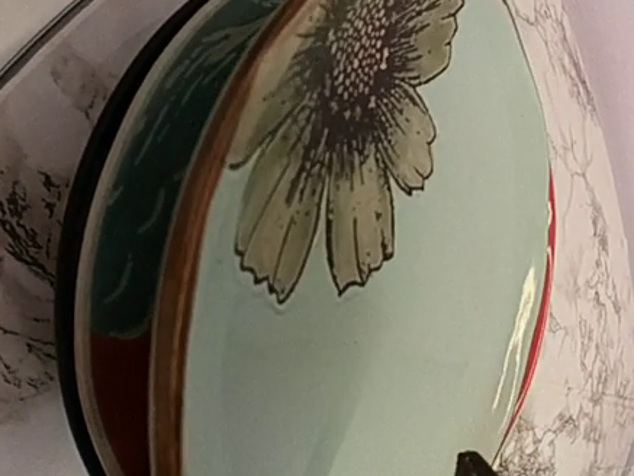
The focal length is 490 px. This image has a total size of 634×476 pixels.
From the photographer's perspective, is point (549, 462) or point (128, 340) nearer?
point (128, 340)

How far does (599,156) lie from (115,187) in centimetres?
44.0

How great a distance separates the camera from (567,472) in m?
0.442

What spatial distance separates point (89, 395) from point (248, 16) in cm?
7.7

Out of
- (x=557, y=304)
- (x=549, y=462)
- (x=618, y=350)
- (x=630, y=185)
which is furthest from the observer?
(x=618, y=350)

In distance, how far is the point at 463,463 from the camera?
0.290ft

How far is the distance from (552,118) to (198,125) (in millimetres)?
295

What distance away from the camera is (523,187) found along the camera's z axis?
181 millimetres

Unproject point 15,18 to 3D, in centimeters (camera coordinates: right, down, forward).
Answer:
(-7.3, -5.2, 9.5)

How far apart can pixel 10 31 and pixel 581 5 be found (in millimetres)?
401

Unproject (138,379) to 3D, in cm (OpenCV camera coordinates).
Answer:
(-3.1, 2.4, 7.8)

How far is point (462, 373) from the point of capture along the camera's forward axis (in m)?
0.168

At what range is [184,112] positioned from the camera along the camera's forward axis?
0.269 feet

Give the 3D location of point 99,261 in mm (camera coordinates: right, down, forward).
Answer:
(-36, 4, 75)

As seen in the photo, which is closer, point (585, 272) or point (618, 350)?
point (585, 272)

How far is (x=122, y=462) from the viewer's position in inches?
3.05

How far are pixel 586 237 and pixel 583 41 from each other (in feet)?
0.558

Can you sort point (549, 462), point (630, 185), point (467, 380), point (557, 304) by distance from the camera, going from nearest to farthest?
point (467, 380) < point (557, 304) < point (549, 462) < point (630, 185)

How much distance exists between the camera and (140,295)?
0.078 m

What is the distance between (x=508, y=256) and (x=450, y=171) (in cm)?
5.6

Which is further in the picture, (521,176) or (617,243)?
(617,243)

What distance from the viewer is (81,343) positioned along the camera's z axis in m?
0.076

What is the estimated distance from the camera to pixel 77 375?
78 mm
